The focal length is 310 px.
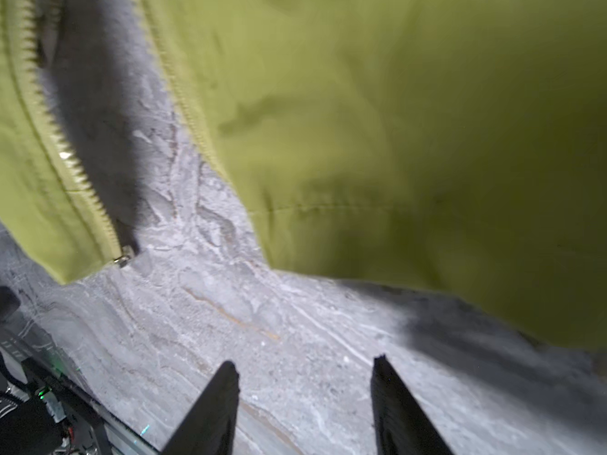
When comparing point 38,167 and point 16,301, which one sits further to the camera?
point 16,301

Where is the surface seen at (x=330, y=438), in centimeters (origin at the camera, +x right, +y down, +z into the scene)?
(1.2, 8.8, 14.5)

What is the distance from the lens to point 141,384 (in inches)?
9.79

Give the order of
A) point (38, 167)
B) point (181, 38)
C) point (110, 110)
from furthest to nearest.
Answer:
1. point (110, 110)
2. point (38, 167)
3. point (181, 38)

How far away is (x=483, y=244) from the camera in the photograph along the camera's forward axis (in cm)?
8.0

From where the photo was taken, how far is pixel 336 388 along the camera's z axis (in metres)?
0.13

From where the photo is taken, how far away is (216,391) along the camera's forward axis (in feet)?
0.27

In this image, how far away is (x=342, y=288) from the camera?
0.376 feet

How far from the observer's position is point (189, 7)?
0.298 ft

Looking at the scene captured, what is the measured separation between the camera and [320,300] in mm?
122

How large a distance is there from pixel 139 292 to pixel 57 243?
2.78 inches

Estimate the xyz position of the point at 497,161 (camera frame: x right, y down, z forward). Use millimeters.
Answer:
(47, -15, 73)

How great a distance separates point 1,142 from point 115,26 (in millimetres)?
66

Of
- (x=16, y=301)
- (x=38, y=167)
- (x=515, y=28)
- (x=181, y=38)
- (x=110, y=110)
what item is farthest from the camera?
(x=16, y=301)

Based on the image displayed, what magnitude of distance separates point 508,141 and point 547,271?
3.1 cm

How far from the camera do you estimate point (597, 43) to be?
0.06 metres

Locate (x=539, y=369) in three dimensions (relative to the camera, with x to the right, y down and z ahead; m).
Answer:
(0.065, 0.036, 0.087)

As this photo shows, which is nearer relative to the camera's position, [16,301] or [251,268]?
[251,268]

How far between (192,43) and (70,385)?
0.41m

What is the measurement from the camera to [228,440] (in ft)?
0.29

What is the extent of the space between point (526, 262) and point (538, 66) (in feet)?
0.14

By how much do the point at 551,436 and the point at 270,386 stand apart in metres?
0.11

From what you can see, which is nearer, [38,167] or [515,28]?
[515,28]
